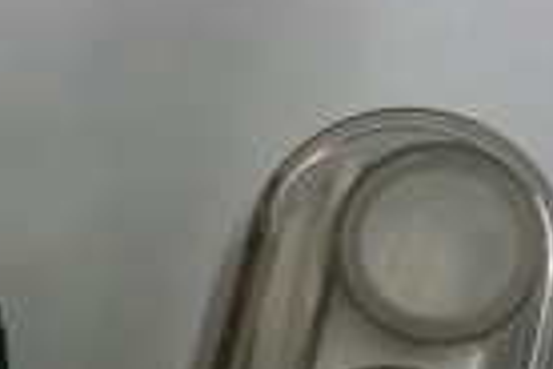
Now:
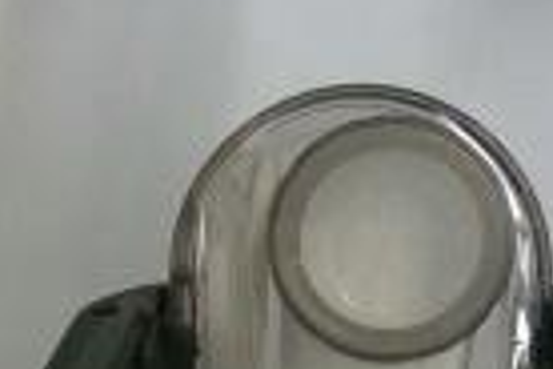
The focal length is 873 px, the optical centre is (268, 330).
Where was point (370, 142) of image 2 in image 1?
moved
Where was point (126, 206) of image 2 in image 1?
[49, 131]
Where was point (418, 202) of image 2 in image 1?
moved
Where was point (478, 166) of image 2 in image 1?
moved
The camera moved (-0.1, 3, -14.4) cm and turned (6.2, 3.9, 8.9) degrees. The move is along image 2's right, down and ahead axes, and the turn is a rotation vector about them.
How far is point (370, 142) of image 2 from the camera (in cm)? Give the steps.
Same point in image 1: it moved, so can't triangulate
Depth by eye ≈ 8.7 cm
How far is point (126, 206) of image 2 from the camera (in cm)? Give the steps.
Same point in image 1: (49, 131)
Lens distortion: small
Corrected for the turn = (49, 131) rotated by (-6.2, -3.9, -8.9) degrees = (-32, 266)
Disparity in x = -32 − 126 = -158 px
Pixels from centre = -32 − 268 = -300 px
Depth = (focal length × move right − pixels from centre × move ahead) / disparity = (873 × (-0.1) − (-300) × (-14.4)) / (-158) = (-87.3 − 4320) / (-158) = -4407.3 / (-158) = 27.9 cm
